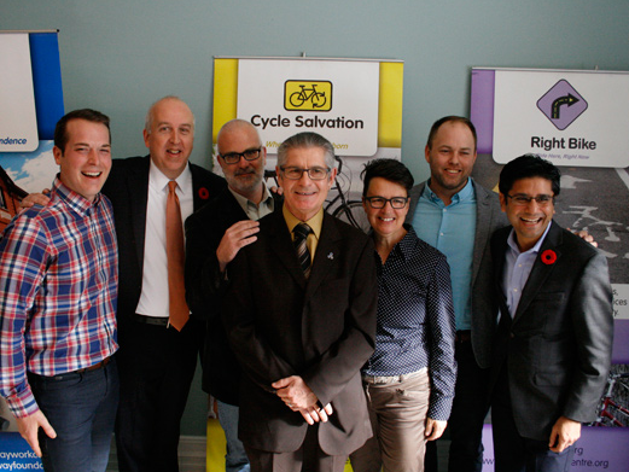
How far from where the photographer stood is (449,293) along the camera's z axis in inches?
69.5

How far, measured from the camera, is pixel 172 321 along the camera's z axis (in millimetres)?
1930

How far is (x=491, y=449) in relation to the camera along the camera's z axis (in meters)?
2.65

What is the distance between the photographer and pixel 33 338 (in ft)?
5.38

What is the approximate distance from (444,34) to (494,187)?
1.05 meters

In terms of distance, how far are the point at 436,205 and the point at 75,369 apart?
5.99 feet

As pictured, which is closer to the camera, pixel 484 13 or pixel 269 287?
pixel 269 287

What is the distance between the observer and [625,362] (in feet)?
8.59

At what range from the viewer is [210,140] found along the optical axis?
2769 mm

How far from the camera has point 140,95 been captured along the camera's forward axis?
109 inches

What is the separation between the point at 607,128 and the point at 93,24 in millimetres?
3409

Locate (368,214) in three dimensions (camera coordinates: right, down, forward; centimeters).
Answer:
(24, -9, 178)

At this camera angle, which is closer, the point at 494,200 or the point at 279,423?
the point at 279,423

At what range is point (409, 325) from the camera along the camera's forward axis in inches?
66.9

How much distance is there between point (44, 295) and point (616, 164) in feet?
10.6

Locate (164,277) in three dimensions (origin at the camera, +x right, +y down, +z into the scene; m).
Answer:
(-0.71, 0.20, 1.96)

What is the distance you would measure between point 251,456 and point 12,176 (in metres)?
2.40

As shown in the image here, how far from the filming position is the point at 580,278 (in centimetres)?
160

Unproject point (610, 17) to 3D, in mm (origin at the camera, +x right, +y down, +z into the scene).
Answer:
(1931, -1426, 2625)

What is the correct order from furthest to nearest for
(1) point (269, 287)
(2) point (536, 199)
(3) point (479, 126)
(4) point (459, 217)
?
(3) point (479, 126) > (4) point (459, 217) > (2) point (536, 199) > (1) point (269, 287)

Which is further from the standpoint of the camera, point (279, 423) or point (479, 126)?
point (479, 126)

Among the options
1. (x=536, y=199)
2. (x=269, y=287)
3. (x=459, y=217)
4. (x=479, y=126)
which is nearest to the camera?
(x=269, y=287)

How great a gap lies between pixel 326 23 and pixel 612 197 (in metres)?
2.17
